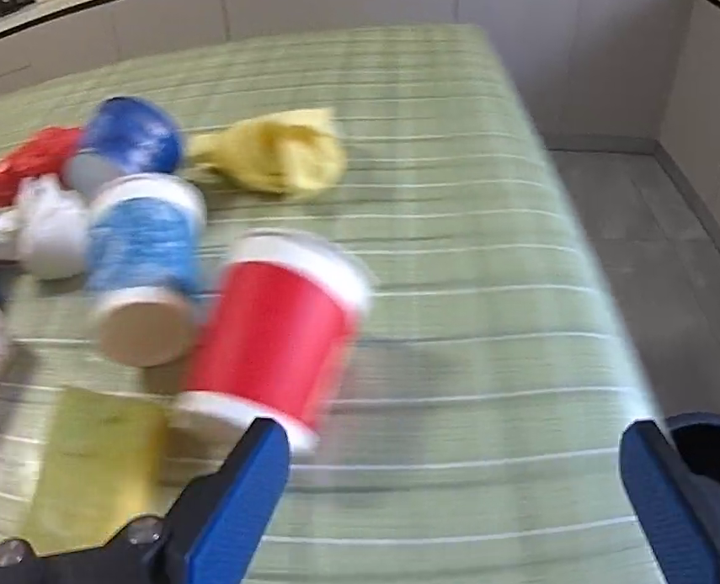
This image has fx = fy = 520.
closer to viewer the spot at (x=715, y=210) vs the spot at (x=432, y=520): The spot at (x=432, y=520)
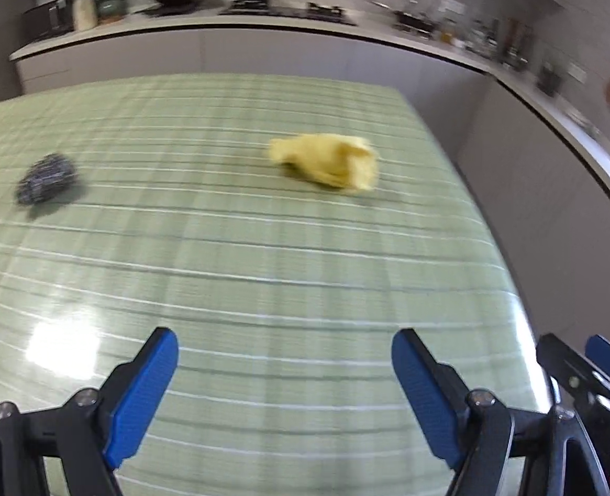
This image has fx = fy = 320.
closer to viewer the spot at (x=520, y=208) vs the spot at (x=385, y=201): The spot at (x=385, y=201)
